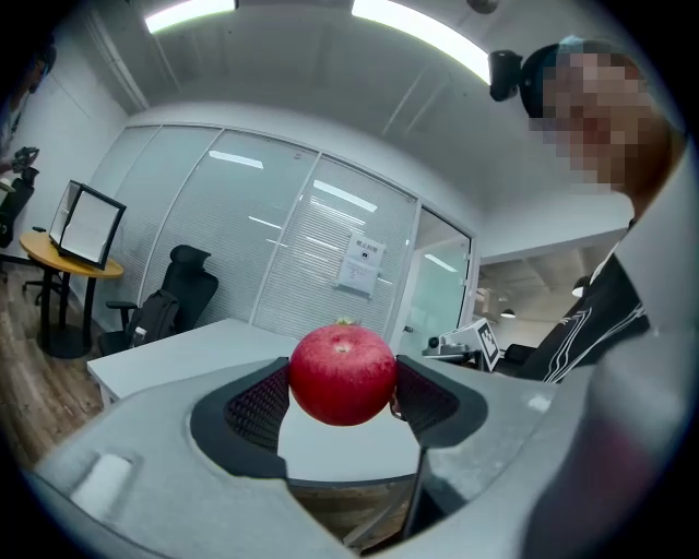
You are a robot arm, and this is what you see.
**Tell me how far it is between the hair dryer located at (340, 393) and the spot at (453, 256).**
I can't see the hair dryer here.

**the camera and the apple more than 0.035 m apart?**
Yes

